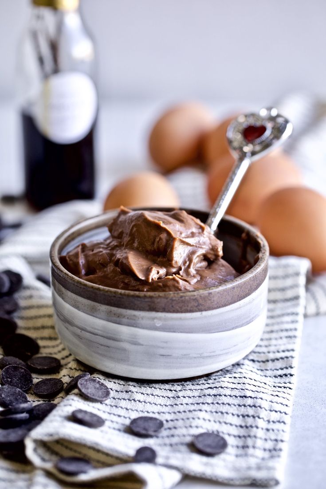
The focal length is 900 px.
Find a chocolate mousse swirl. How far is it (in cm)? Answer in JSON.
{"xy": [152, 254], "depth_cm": 43.4}
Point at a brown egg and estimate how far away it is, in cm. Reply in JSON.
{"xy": [253, 183], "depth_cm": 58.3}
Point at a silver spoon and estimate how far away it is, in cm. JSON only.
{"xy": [248, 151], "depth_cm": 52.7}
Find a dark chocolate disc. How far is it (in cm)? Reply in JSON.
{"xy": [72, 465], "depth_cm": 36.8}
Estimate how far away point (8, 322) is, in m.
0.467
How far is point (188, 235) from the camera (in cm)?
43.8
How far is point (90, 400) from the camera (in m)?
0.404
